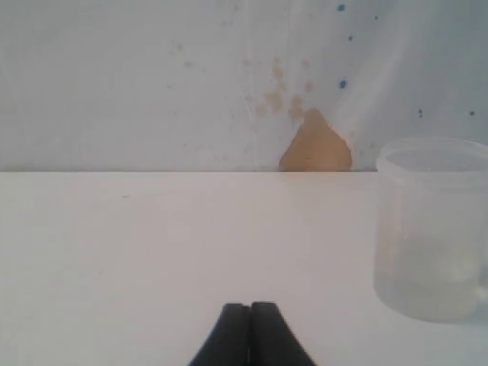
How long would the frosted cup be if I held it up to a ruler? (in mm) 158 mm
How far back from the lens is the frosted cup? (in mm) 368 mm
